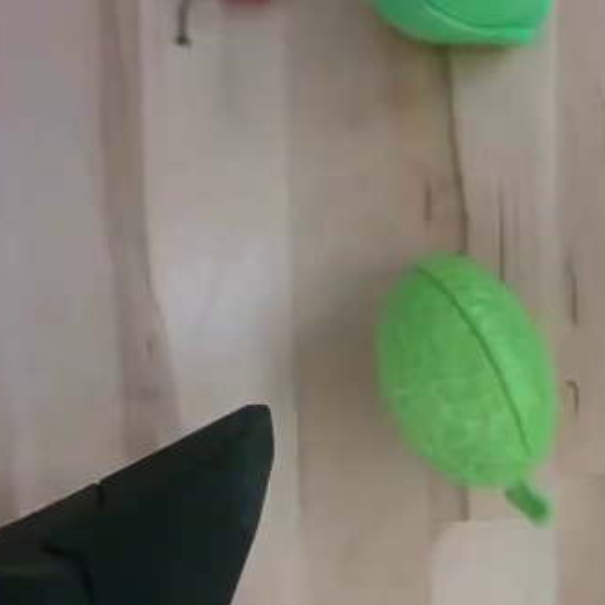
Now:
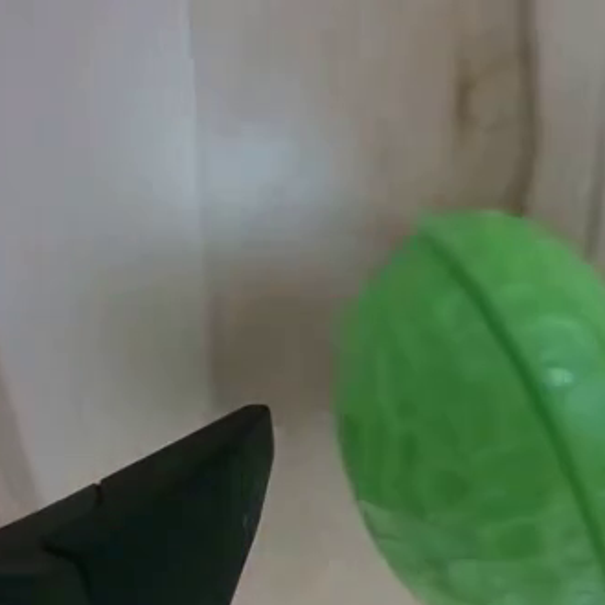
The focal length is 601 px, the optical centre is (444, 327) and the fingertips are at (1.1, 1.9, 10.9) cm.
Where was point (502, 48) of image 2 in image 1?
[446, 179]
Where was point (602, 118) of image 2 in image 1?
[500, 211]
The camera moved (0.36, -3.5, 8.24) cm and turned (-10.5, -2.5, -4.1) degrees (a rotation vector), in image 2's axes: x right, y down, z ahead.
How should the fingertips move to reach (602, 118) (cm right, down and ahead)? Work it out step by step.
Same point in image 1: (500, 211)
Lens distortion: small
With the camera's turn undone = (500, 211) rotated by (10.5, 2.5, 4.1) degrees = (543, 96)
Parallax in x = 543 - 602 = -59 px
Pixels from centre = 543 - 444 = 99 px
Depth = (focal length * move right - pixels from centre * move ahead) / parallax = (601 * 0.36 - 99 * 8.24) / (-59) = (216.36 - 815.76) / (-59) = -599.4 / (-59) = 10.2 cm
Right of the camera = (x - centre x) * depth / focal length = (602 - 444) * 10.2 / 601 = 2.7 cm
Down from the camera = (y - centre y) * depth / focal length = (118 - 327) * 10.2 / 601 = -3.5 cm
From the fingertips = (right, down, depth) - fingertips = (2.7, -3.5, 10.2) - (1.1, 1.9, 10.9) = (1.6, -5.4, -0.7) cm
If I closed now, would that point be between the fingertips? no
